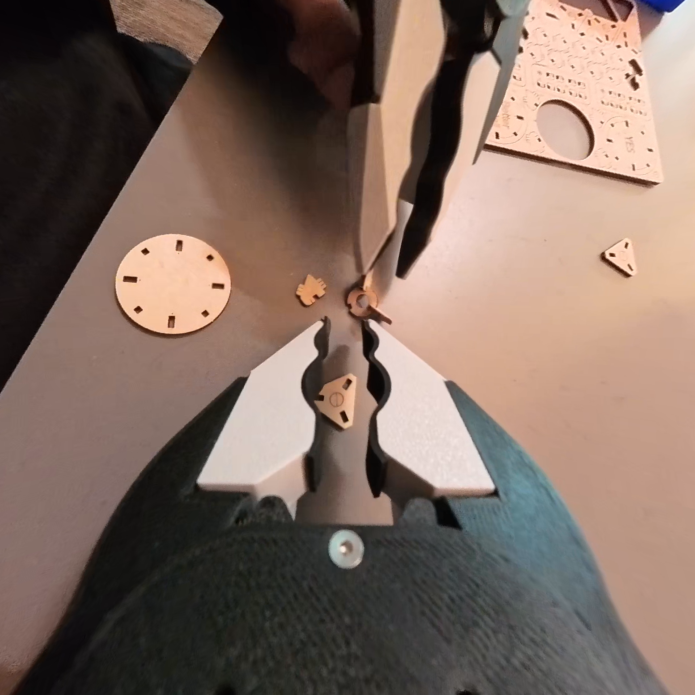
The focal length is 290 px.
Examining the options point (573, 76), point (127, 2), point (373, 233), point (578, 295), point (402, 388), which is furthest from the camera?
point (127, 2)

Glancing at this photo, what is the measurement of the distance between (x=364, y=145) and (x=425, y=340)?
0.106 meters

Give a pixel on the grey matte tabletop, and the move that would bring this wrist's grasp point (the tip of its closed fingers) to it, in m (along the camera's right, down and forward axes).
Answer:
(526, 338), offset (0.118, 0.009, 0.039)

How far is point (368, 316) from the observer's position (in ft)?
0.562

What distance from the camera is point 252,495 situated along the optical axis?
6.3 cm

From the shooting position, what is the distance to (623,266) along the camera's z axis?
21.5 cm

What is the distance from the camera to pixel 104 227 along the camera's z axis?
0.488ft

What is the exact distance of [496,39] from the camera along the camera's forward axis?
126 millimetres

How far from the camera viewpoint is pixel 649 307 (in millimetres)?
219

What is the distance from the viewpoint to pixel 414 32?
3.94 inches

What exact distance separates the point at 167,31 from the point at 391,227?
1.303m

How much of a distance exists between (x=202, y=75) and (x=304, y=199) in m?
0.094

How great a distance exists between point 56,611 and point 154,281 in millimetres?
148

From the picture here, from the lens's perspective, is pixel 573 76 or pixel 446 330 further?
pixel 573 76

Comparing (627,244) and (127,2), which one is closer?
(627,244)

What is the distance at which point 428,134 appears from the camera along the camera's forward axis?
0.477 ft

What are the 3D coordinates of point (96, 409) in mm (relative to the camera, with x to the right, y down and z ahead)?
(-117, 29, 136)

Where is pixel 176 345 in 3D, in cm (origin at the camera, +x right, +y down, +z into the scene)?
(-8.7, -0.1, 14.8)
